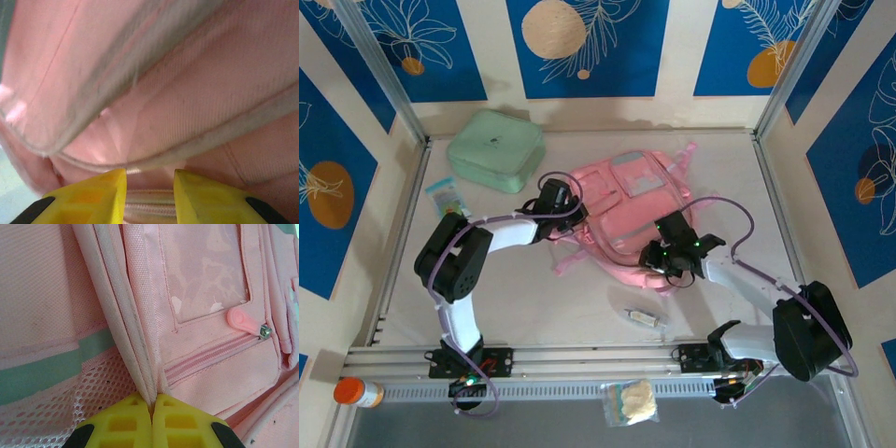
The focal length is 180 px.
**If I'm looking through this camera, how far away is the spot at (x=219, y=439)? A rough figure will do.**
5 cm

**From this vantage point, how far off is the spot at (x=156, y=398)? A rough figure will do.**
8 cm

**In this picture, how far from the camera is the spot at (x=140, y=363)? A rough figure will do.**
8 cm

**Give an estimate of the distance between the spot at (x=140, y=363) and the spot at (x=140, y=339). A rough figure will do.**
1 cm

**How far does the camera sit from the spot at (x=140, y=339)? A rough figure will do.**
8 cm

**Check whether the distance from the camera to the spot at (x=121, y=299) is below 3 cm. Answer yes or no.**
no

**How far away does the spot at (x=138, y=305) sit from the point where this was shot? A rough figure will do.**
8 cm

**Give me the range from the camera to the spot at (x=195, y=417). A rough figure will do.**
7 cm

